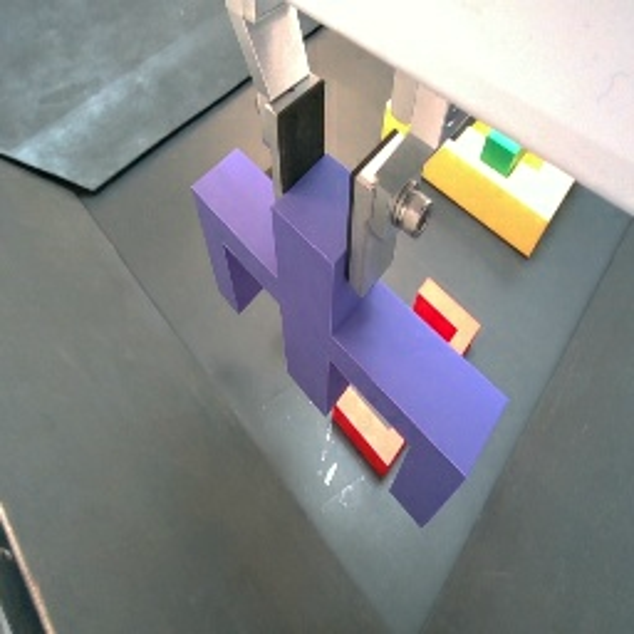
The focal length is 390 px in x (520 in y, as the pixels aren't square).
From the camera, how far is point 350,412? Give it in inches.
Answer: 14.5 in.
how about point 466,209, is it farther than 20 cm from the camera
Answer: Yes.
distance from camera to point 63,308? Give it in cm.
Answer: 35.8 cm.
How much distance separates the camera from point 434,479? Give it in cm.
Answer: 14.8 cm.
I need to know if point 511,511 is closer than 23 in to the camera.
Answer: Yes.
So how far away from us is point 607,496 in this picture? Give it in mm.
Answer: 293 mm.
